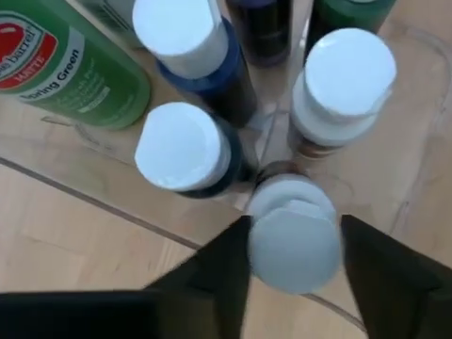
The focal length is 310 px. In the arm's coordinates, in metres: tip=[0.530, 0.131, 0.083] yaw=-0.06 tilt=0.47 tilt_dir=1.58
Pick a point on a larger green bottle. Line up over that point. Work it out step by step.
Larger green bottle: pixel (52, 61)
Where the gripper would land: (294, 225)
Error right in the image: about -0.088 m
Error up in the image: about 0.060 m
Image right, in the arm's axes = (cos(yaw), sin(yaw)) = (cos(-0.06), sin(-0.06)) = (0.998, -0.060)
Image up, in the arm's axes = (-sin(yaw), cos(yaw)) = (0.060, 0.998)
Move = error right * image right + error up * image up = -0.088 * (0.998, -0.060) + 0.060 * (0.060, 0.998) = (-0.084, 0.065) m
Target = tip + move = (0.530, 0.131) + (-0.084, 0.065) = (0.446, 0.196) m
Distance to move = sqrt((-0.084)^2 + 0.065^2) = 0.106 m
Lined up before moving (within 0.02 m)? 0.106 >= 0.02, so no
